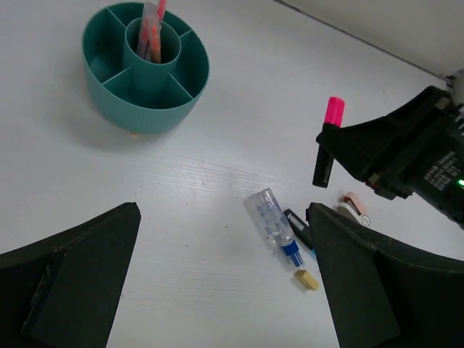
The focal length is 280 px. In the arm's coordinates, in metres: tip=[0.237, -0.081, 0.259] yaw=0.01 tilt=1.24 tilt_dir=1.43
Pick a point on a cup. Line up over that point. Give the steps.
Cup: at (145, 69)
Spot straight below the gripper: (154, 246)
Error right in the image: about -0.040 m
Error up in the image: about 0.184 m
Image right, in the arm's axes = (cos(yaw), sin(yaw)) = (cos(0.01), sin(0.01)) = (1.000, 0.010)
Image up, in the arm's axes = (-sin(yaw), cos(yaw)) = (-0.010, 1.000)
Move = error right * image right + error up * image up = -0.040 * (1.000, 0.010) + 0.184 * (-0.010, 1.000) = (-0.042, 0.184) m
New position = tip + move = (0.237, -0.081) + (-0.042, 0.184) = (0.195, 0.103) m
Length of the move = sqrt((-0.042)^2 + 0.184^2) = 0.189 m
Already lined up (within 0.02 m)? 0.189 >= 0.02, so no
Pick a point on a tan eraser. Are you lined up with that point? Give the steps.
Tan eraser: at (307, 280)
Spot straight below the gripper: (154, 246)
Error right in the image: about 0.227 m
Error up in the image: about -0.046 m
Image right, in the arm's axes = (cos(yaw), sin(yaw)) = (cos(0.01), sin(0.01)) = (1.000, 0.010)
Image up, in the arm's axes = (-sin(yaw), cos(yaw)) = (-0.010, 1.000)
Move = error right * image right + error up * image up = 0.227 * (1.000, 0.010) + (-0.046) * (-0.010, 1.000) = (0.227, -0.044) m
New position = tip + move = (0.237, -0.081) + (0.227, -0.044) = (0.464, -0.125) m
Length of the move = sqrt(0.227^2 + (-0.044)^2) = 0.231 m
Lined up (within 0.02 m)? 0.231 >= 0.02, so no
